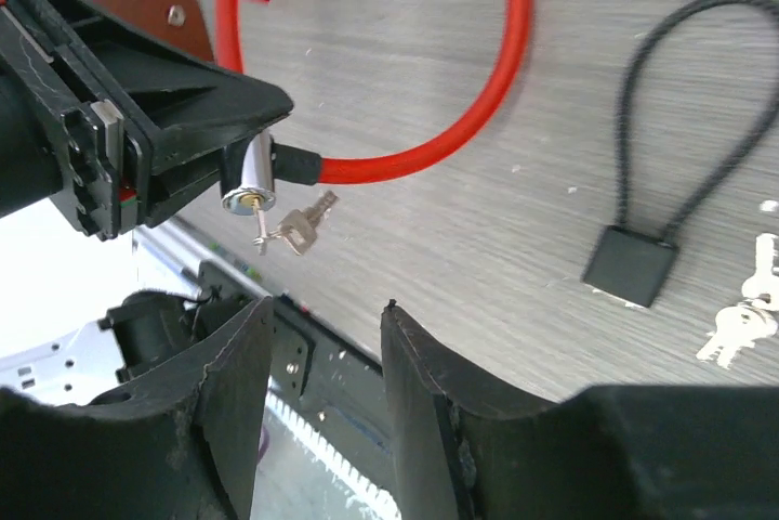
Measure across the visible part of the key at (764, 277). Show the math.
Physical span ≈ 3.3 cm
Edge pixels: (764, 234), (764, 309)
Span in the image = 309 - 234 = 75 px
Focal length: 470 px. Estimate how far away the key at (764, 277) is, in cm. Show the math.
Distance = focal length * physical span / span in the image = 470 * 3.3 / 75 = 20.7 cm
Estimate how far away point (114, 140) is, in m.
0.155
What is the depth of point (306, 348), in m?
0.436
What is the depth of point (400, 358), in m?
0.102
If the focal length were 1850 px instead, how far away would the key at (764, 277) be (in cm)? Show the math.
Distance = focal length * physical span / span in the image = 1850 * 3.3 / 75 = 81.4 cm
